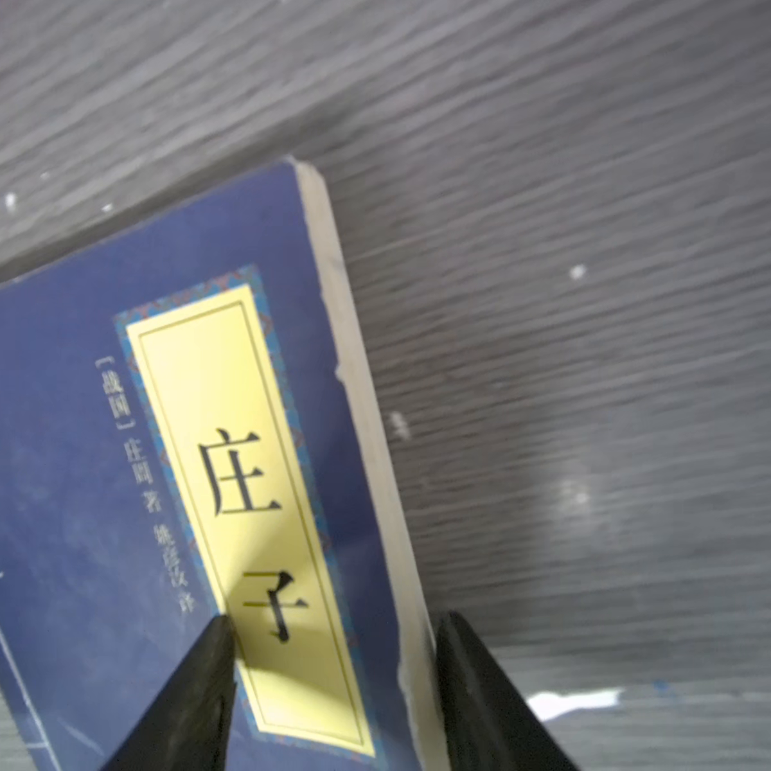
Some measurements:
> The blue book — how far ahead of the fingertips along the approach axis?
Around 1.3 centimeters forward.
> In which direction and by how much should the end effector translate sideways to align with the blue book?
Just about 4.0 centimeters left.
> up or down, gripper frame, gripper line to the blue book, how far
Go 4.4 centimeters up.
